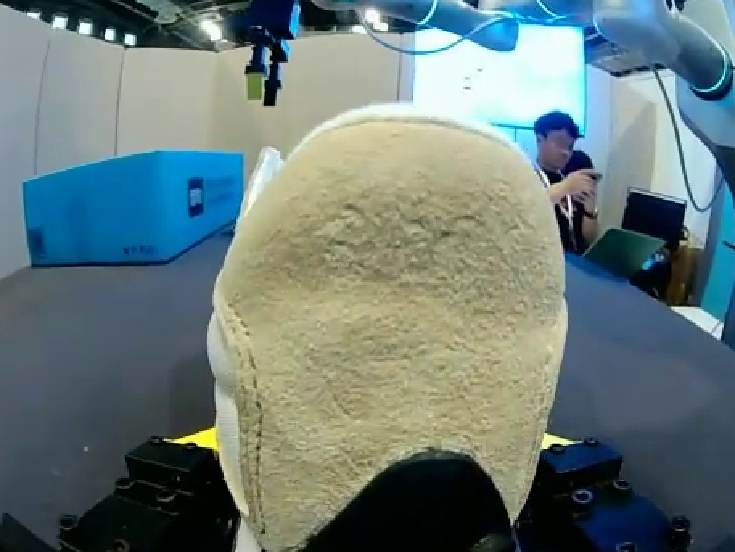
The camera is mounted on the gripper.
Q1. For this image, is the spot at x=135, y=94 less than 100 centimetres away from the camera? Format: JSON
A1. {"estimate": false}

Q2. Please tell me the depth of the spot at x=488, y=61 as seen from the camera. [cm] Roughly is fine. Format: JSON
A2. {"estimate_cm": 160}

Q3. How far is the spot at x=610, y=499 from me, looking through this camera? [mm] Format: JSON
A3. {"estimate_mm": 48}

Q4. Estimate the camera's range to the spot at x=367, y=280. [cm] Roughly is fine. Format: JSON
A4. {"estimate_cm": 5}

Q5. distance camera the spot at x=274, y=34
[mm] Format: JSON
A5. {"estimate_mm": 389}

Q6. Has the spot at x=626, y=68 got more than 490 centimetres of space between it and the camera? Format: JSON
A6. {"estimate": false}

